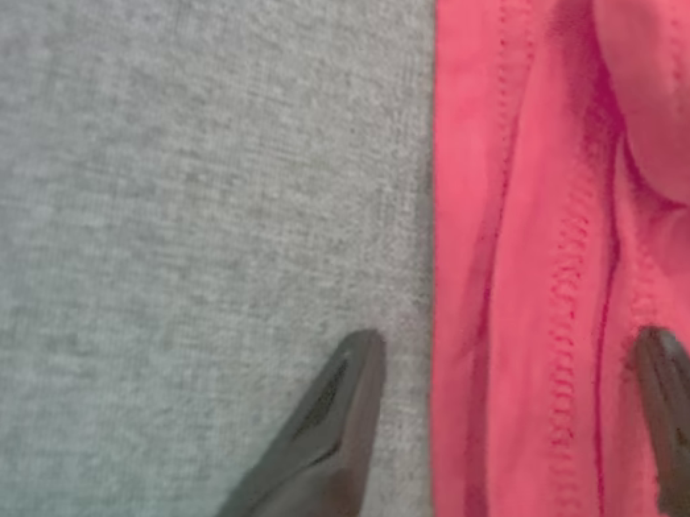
Compute the depth of the surface at [228, 135] in camera coordinates.
Options: 10.2 cm | 2.4 cm | 1.2 cm | 5.0 cm
10.2 cm

Quick one: depth of the surface at [3, 70]?
Options: 16.6 cm | 9.6 cm
9.6 cm

If I drew a straight line from the surface at [632, 329] to the surface at [524, 437], how long would it be?
Options: 2.7 cm | 1.4 cm | 5.4 cm | 0.7 cm
2.7 cm

Looking at this photo, what's the depth of the surface at [523, 373]?
Options: 3.3 cm | 9.9 cm | 5.7 cm
9.9 cm

